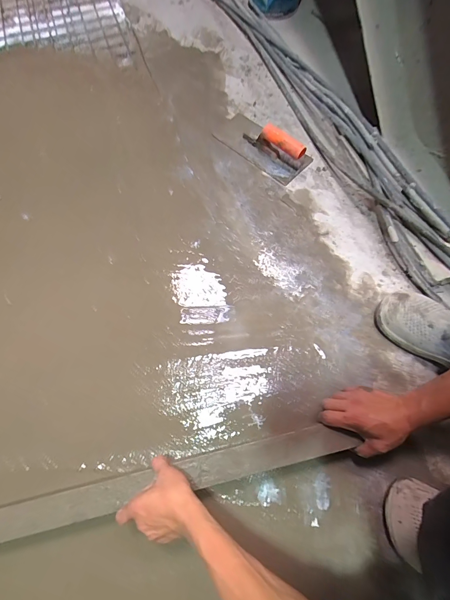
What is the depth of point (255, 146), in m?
0.701
